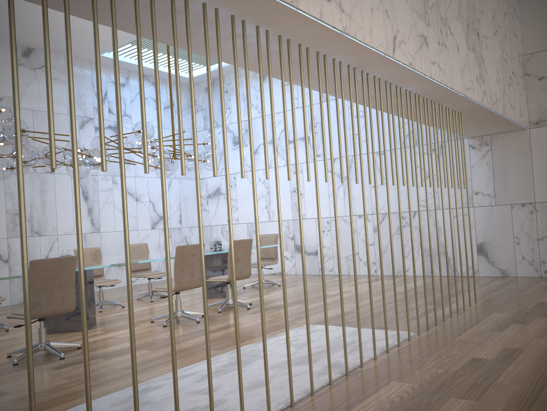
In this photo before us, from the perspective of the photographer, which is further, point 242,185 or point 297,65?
point 242,185

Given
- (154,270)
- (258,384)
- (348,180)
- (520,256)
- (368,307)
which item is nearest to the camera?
(258,384)

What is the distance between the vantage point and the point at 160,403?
3.41 m

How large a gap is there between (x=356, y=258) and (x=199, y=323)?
505cm

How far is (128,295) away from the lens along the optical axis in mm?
2331

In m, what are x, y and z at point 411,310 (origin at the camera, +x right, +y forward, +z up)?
(1.72, 6.33, -1.30)

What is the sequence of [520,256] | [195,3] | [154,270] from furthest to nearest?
[154,270] → [520,256] → [195,3]

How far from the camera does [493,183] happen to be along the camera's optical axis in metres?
8.99

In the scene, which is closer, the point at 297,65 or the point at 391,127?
the point at 297,65

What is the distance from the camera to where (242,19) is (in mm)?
3152

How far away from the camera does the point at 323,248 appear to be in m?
11.1

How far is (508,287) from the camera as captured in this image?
7.68 meters

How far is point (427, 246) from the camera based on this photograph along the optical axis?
31.9 ft

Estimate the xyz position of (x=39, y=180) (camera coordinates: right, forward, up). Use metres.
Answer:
(-4.63, 10.03, 0.49)

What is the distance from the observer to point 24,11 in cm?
848

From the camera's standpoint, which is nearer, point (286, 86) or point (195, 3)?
point (195, 3)

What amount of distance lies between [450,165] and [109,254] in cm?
780

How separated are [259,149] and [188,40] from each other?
9422 millimetres

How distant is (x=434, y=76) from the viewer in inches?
199

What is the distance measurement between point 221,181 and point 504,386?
10.1m

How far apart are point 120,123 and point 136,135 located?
474 centimetres

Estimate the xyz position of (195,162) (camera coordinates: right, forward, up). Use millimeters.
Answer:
(-422, 2737, 230)

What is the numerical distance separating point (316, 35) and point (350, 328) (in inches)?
123
